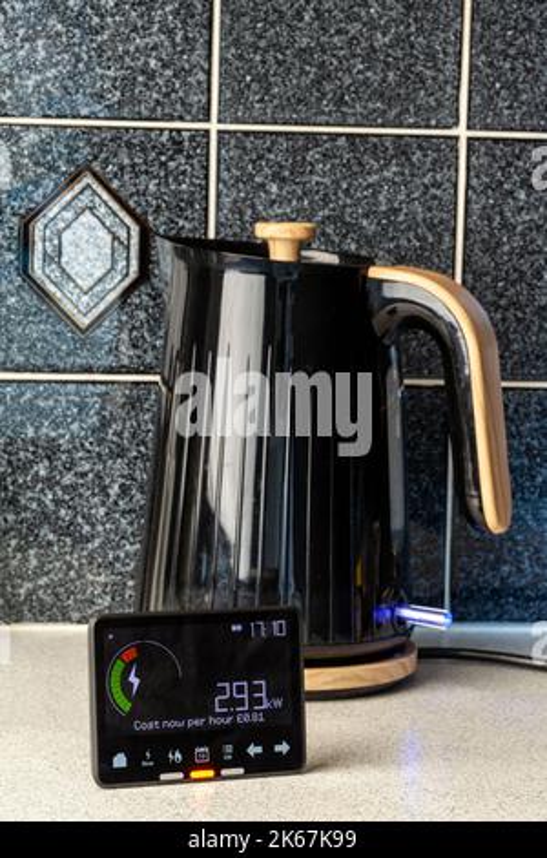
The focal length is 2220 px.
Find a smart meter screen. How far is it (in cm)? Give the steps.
Position in the image: (196, 696)
Edges: (93, 707), (301, 683)
Apparent size = √((301 − 93)² + (707 − 683)²) = 209 px
Actual size ≈ 10.1 cm
Distance = focal length × actual size / apparent size = 2220 × 10.1 / 209 = 107.3 cm
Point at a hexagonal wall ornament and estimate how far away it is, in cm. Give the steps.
Position in the image: (84, 249)
Edges: (82, 331), (84, 167)
Apparent size = √((84 − 82)² + (331 − 167)²) = 164 px
Actual size ≈ 10.0 cm
Distance = focal length × actual size / apparent size = 2220 × 10.0 / 164 = 135.4 cm
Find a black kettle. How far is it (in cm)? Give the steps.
Position in the image: (307, 439)
Edges: (303, 223), (318, 690)
Apparent size = √((318 − 303)² + (690 − 223)²) = 467 px
Actual size ≈ 25.0 cm
Distance = focal length × actual size / apparent size = 2220 × 25.0 / 467 = 118.8 cm
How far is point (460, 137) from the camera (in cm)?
135.4
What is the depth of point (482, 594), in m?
1.374
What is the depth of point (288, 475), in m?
1.181
